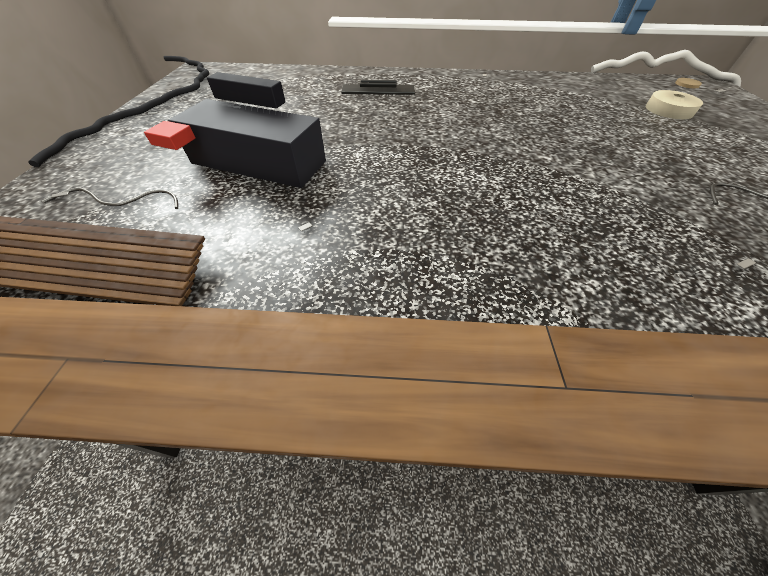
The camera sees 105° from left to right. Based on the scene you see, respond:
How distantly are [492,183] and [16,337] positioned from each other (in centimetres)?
75.9

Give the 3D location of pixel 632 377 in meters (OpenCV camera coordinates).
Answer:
(0.279, 0.101, 0.332)

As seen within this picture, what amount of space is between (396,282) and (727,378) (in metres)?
0.398

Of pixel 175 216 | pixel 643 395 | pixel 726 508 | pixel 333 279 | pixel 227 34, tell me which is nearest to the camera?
pixel 643 395

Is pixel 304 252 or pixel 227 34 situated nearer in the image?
pixel 304 252

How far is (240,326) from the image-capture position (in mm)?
369

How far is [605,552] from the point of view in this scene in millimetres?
825

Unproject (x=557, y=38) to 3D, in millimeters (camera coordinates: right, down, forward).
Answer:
(1309, -1882, 2225)

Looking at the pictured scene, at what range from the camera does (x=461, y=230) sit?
1.677 ft

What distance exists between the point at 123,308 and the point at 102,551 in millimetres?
941

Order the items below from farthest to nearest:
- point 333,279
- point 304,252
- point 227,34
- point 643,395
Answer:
point 227,34 → point 304,252 → point 333,279 → point 643,395

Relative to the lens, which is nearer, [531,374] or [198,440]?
[198,440]

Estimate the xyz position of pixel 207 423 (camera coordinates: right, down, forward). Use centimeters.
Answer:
(-17.9, 13.8, 29.9)

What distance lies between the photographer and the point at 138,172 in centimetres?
61.6

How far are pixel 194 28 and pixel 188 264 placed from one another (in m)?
3.001

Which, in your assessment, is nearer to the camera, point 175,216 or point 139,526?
point 175,216

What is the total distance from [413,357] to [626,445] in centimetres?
22.3

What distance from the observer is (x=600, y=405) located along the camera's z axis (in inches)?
12.31

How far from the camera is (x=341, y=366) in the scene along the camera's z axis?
0.338 meters

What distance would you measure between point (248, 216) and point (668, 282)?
0.687 meters

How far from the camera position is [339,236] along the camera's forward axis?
50.0 centimetres

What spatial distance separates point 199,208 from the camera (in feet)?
1.785

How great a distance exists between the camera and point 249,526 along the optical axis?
2.806 ft
